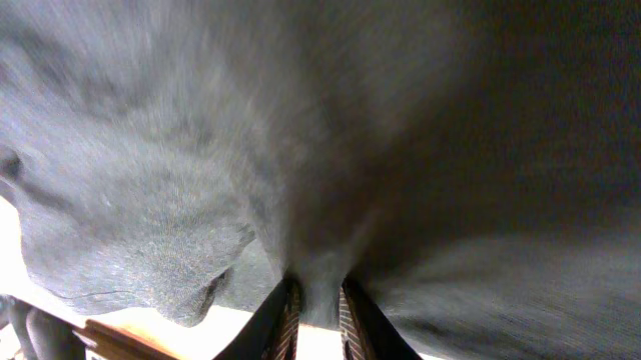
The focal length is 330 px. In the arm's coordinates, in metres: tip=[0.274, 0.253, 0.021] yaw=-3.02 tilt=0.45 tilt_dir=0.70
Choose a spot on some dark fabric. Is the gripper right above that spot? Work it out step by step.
Dark fabric: pixel (391, 136)
Where the gripper would land: (337, 252)
Offset right in the picture ≈ 0.011 m
Offset up in the picture ≈ 0.045 m
Picture right, in the arm's axes = (cos(yaw), sin(yaw)) = (cos(-3.02), sin(-3.02)) = (-0.993, -0.121)
Picture up, in the arm's axes = (-sin(yaw), cos(yaw)) = (0.121, -0.993)
Move = offset right × picture right + offset up × picture up = 0.011 × (-0.993, -0.121) + 0.045 × (0.121, -0.993) = (-0.005, -0.046) m
Target = tip + move = (0.274, 0.253) + (-0.005, -0.046) = (0.269, 0.207) m
Length of the move = √((-0.005)² + (-0.046)²) = 0.046 m
Lined up (within 0.02 m)? 0.046 ≥ 0.02, so no
